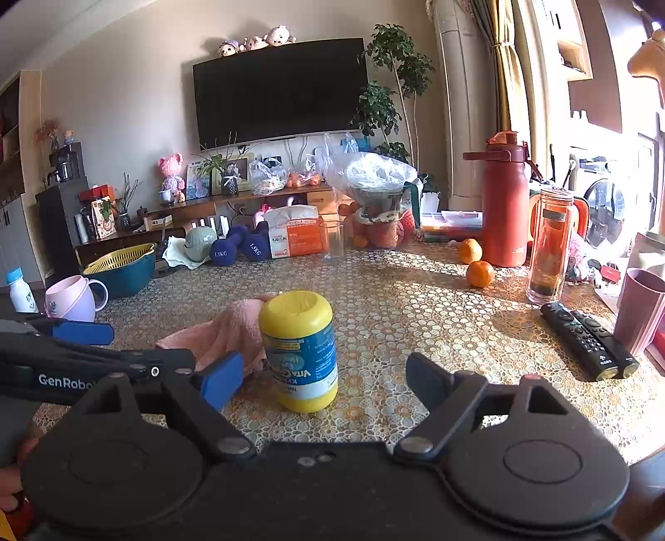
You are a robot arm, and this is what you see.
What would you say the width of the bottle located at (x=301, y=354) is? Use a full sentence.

From the image, the width of the bottle located at (x=301, y=354) is estimated at 2.3 inches.

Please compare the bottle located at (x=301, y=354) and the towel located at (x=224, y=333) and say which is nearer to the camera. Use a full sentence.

Depth-wise, of the bottle located at (x=301, y=354) and the towel located at (x=224, y=333), the nearer is the bottle.

